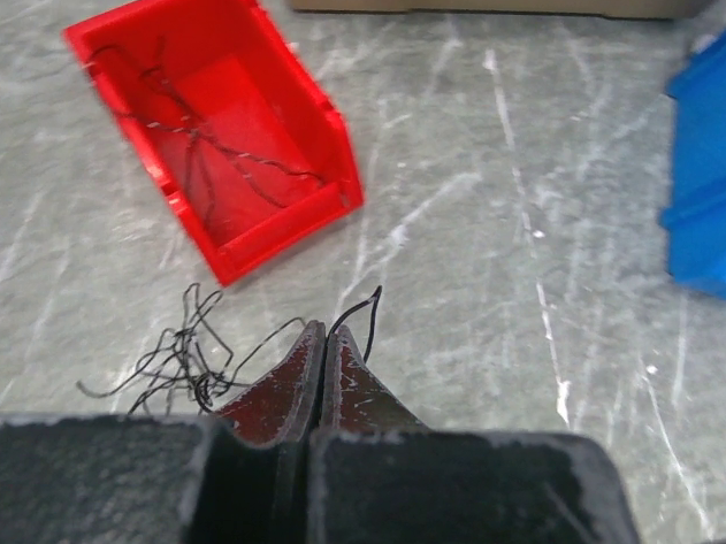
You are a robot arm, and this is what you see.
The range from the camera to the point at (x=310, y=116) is thirty-four centimetres.
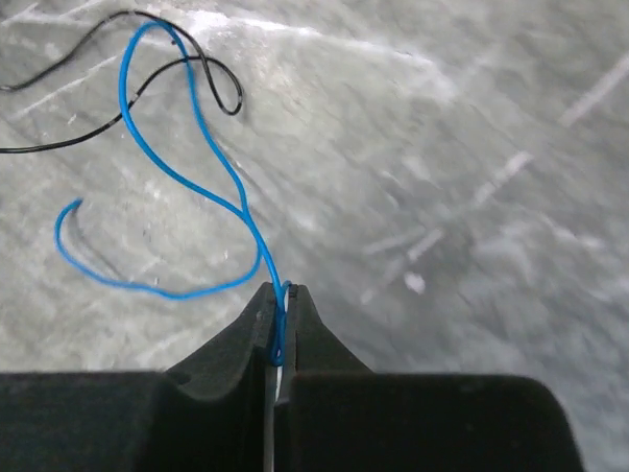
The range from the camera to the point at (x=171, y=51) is sixteen centimetres.
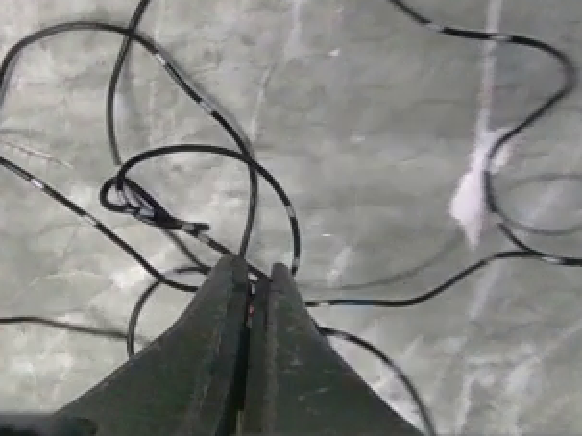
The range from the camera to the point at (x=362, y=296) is twenty-one centimetres.
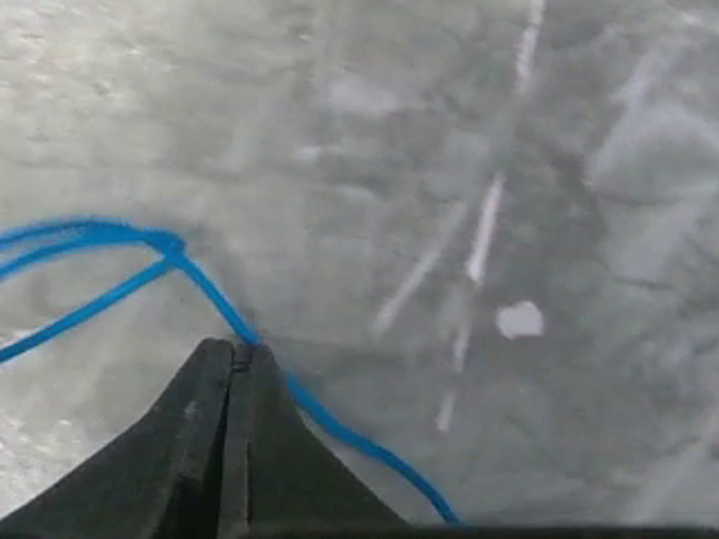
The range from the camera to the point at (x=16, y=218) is fifteen centimetres.
